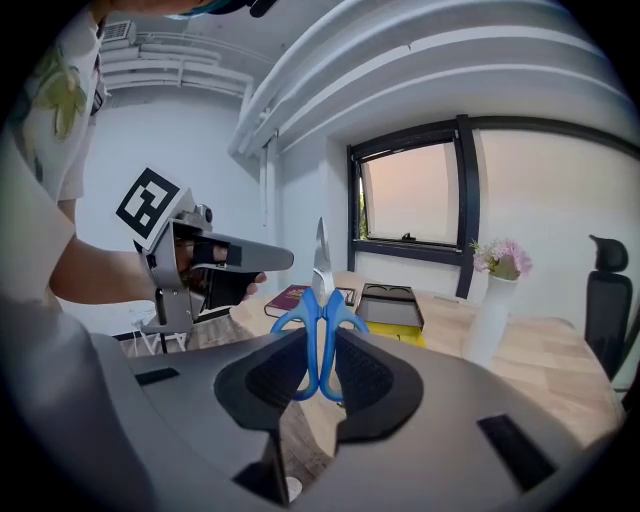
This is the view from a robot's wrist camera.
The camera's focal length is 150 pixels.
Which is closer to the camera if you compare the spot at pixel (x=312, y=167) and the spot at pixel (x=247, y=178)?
The spot at pixel (x=312, y=167) is in front.
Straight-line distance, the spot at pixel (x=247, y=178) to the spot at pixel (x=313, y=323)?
I'd say 77.5 inches.
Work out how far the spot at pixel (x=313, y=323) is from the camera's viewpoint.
The depth is 4.1 inches.
